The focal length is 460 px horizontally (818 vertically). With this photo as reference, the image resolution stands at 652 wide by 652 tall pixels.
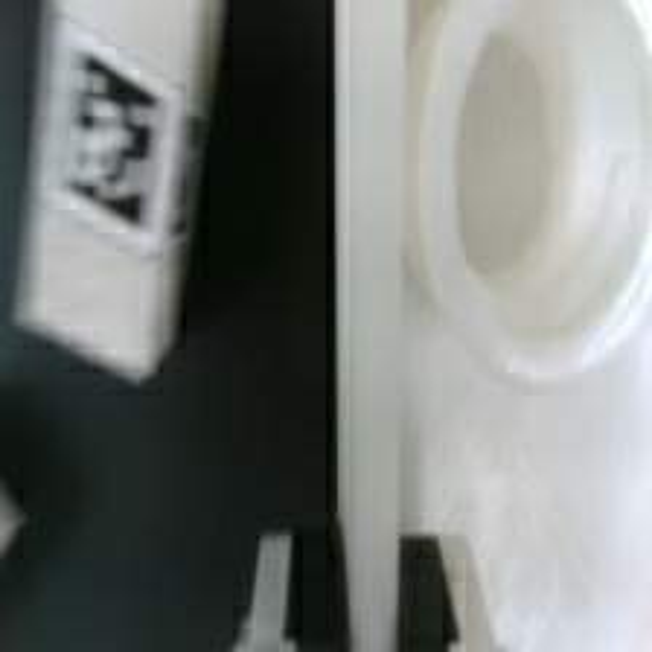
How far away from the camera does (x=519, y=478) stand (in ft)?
0.476

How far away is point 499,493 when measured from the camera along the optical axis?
145 millimetres

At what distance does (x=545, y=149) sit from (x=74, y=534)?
0.173 meters

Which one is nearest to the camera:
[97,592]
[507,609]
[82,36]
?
[82,36]

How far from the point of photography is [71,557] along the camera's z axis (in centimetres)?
16.6

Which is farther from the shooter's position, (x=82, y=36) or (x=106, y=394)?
(x=106, y=394)

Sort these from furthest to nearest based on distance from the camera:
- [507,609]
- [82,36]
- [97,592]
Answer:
[97,592] > [507,609] > [82,36]

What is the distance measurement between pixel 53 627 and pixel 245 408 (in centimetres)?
8.4

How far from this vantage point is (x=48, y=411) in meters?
0.159

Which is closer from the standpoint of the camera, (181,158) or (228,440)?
(181,158)

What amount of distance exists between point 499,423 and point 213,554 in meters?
0.104

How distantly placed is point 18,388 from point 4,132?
0.048 m

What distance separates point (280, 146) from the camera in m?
0.157

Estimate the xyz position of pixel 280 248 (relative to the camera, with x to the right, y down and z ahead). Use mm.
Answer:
(-17, -14, 161)

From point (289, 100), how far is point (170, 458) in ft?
0.272

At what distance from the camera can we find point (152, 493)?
0.166 m

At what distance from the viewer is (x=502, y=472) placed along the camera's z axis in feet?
0.474

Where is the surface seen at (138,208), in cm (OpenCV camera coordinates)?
(-5.2, -1.7, 12.5)

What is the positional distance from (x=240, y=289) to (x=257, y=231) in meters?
0.013

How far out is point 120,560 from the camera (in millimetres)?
168

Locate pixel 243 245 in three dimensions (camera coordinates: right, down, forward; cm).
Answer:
(-3.0, -1.5, 15.9)

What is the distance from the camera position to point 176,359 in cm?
16.2

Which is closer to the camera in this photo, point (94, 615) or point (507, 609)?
point (507, 609)
